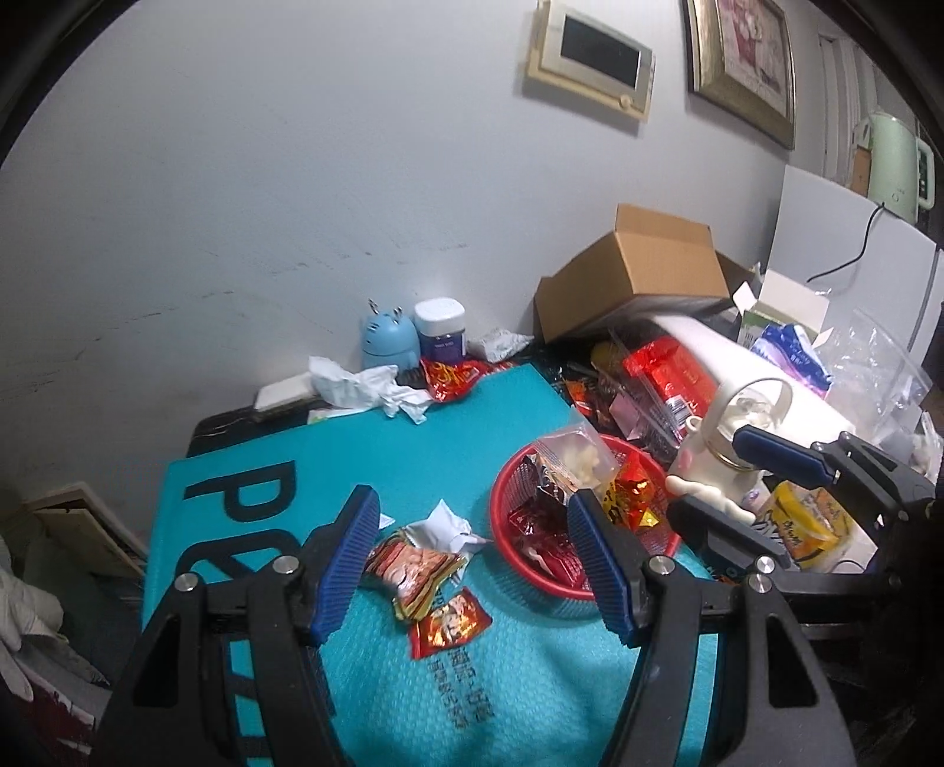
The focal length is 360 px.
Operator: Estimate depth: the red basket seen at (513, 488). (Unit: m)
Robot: It's roughly 0.333 m from the lens.
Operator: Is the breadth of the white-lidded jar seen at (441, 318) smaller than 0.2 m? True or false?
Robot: True
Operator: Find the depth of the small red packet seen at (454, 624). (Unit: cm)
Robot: About 25.3 cm.
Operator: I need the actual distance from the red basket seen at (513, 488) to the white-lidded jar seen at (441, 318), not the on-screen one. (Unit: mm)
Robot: About 271 mm apart.
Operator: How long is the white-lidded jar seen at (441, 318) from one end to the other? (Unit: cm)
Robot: Probably 9.8 cm.
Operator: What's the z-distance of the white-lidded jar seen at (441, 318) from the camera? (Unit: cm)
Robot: It's roughly 49.9 cm from the lens.
